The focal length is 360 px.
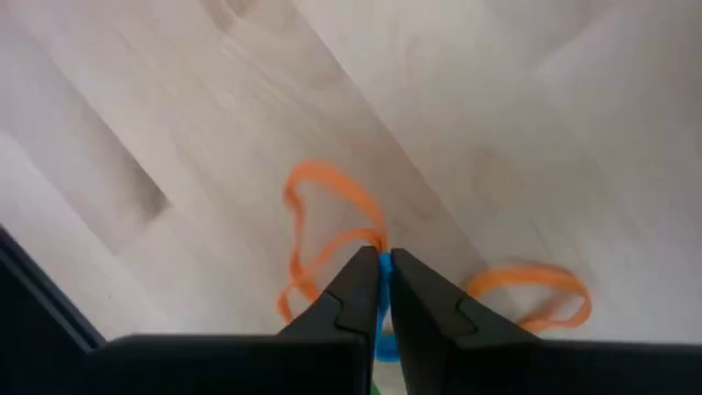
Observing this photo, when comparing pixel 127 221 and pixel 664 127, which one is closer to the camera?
pixel 664 127

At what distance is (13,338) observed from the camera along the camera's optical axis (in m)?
0.20

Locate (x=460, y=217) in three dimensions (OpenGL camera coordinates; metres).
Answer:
(0.039, -0.007, -0.127)

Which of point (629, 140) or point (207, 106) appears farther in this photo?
point (207, 106)

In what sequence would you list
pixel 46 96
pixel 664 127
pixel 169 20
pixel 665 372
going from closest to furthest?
pixel 665 372
pixel 664 127
pixel 169 20
pixel 46 96

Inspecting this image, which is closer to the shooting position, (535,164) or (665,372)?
(665,372)

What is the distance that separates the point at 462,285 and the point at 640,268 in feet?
0.19

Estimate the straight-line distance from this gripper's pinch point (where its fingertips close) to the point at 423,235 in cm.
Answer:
2.8

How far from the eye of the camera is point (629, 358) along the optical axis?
0.115ft

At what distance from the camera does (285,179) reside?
0.454 feet

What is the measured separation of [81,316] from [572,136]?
23.9 cm

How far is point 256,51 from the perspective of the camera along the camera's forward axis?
0.13 m

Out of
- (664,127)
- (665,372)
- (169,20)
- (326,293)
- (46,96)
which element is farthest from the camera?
(46,96)

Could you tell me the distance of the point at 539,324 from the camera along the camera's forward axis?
130 millimetres

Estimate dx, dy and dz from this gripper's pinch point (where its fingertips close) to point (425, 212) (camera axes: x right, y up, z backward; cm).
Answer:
(1.6, 1.4, -2.0)

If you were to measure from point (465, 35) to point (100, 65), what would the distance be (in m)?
0.14

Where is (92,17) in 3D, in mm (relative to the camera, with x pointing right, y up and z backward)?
(-103, 72, -139)

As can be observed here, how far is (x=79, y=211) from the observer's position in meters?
0.17

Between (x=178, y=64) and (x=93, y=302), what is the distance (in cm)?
13.0

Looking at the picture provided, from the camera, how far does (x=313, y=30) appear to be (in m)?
0.12

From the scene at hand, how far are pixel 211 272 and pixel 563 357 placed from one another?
0.15 m

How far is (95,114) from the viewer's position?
15.0cm

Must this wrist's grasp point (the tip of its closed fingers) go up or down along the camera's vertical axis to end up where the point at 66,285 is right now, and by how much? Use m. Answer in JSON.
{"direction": "down", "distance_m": 0.026}

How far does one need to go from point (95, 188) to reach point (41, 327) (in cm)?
9.9

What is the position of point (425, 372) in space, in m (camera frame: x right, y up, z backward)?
(0.015, -0.036, -0.073)

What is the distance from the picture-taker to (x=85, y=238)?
6.67 inches

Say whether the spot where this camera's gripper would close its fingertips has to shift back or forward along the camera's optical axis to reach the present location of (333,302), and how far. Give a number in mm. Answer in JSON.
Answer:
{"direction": "back", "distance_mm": 40}
